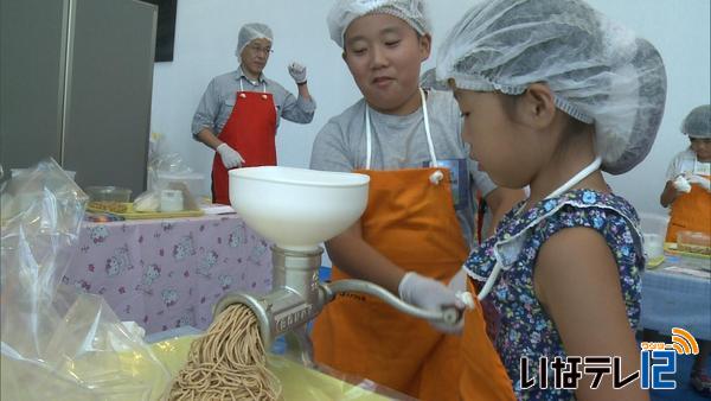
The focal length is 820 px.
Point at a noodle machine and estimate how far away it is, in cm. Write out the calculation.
Pixel: (300, 249)
Edge pixels: (271, 166), (312, 363)
Size in the image = sqrt((312 - 271)^2 + (363 - 166)^2) = 201 px
Actual size: about 29.6 cm
Distance = focal length * actual size / size in the image = 820 * 29.6 / 201 = 120.8 cm
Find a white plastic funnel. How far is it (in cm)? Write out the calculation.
Pixel: (298, 203)
Edge pixels: (230, 198), (364, 208)
Size in the image = sqrt((364 - 230)^2 + (208 - 198)^2) = 134 px
Actual size: about 19.4 cm
Distance = focal length * actual size / size in the image = 820 * 19.4 / 134 = 118.7 cm
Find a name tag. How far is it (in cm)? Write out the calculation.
Pixel: (456, 180)
Edge pixels: (447, 159), (468, 207)
Size in the image = sqrt((468 - 447)^2 + (207 - 159)^2) = 52 px
Actual size: about 11.5 cm
Distance = focal length * actual size / size in the image = 820 * 11.5 / 52 = 181.3 cm
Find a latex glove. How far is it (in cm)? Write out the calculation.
Pixel: (430, 298)
Edge pixels: (403, 277), (463, 323)
Size in the image = sqrt((463 - 403)^2 + (323 - 277)^2) = 76 px
Actual size: about 12.1 cm
Distance = focal length * actual size / size in the image = 820 * 12.1 / 76 = 130.6 cm
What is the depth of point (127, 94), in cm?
321.4
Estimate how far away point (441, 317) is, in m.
1.22
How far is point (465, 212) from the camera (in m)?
1.85
